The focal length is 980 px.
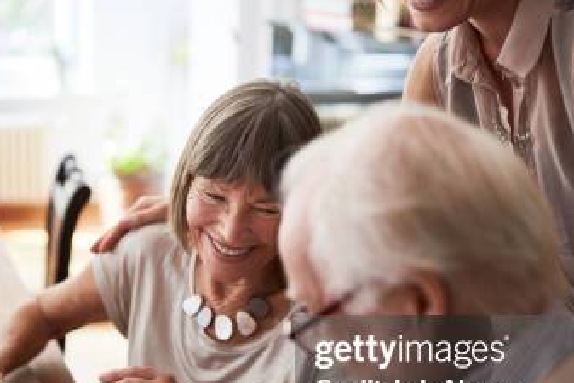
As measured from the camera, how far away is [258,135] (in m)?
1.38

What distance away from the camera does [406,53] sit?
11.0 ft

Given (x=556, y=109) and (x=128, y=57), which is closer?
(x=556, y=109)

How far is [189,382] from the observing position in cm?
150

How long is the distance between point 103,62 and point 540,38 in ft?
14.9

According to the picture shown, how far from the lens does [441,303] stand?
0.76 meters

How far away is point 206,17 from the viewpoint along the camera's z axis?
491cm

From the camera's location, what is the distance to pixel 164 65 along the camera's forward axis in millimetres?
5630

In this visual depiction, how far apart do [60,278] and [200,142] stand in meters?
1.04

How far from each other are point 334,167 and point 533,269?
0.56 feet

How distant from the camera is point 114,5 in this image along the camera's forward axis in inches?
215

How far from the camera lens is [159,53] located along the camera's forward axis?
18.4ft

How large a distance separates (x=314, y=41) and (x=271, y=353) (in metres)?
2.63

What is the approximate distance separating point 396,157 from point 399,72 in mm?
2736

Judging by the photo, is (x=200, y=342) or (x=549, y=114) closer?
(x=549, y=114)

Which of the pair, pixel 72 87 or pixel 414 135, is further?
pixel 72 87

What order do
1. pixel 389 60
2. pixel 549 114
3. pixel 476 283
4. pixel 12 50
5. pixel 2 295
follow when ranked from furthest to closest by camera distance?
pixel 12 50 > pixel 389 60 > pixel 2 295 > pixel 549 114 > pixel 476 283

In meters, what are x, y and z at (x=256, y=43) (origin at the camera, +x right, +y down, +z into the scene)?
(-0.14, -0.69, 4.61)

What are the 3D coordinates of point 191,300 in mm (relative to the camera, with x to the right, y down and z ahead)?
(-147, 169, 1508)

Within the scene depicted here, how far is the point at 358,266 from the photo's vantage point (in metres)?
0.74

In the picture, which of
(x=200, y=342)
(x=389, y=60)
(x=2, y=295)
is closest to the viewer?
(x=200, y=342)

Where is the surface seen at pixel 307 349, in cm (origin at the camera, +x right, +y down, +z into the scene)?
(3, 20, 121)

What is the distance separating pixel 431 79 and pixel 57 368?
740 mm
